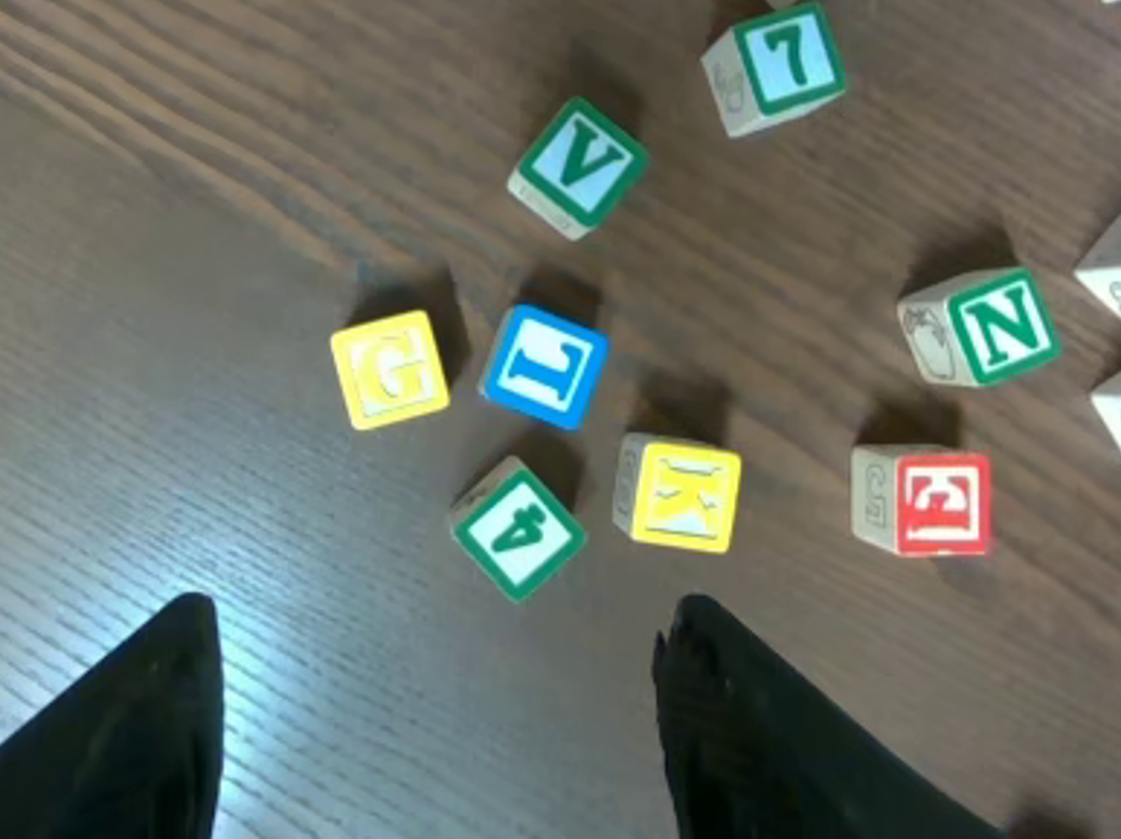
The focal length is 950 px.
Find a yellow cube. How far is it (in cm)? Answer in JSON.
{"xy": [384, 349], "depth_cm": 28.2}
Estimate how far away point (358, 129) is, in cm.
31.4
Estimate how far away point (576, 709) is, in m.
0.311
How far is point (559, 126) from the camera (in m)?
0.285
